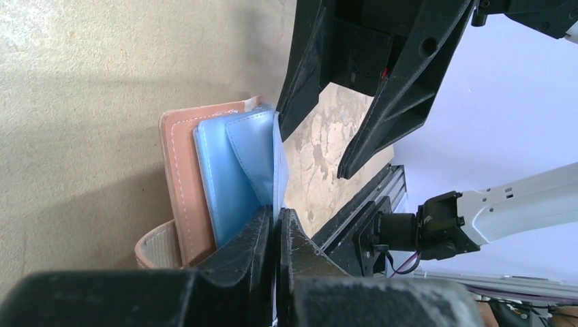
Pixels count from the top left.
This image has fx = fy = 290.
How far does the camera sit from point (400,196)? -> 27.6 inches
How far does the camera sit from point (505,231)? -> 14.8 inches
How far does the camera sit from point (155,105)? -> 6.9 inches
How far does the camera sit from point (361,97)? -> 20.5 inches
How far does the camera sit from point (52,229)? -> 5.0 inches
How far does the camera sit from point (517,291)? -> 25.2 inches
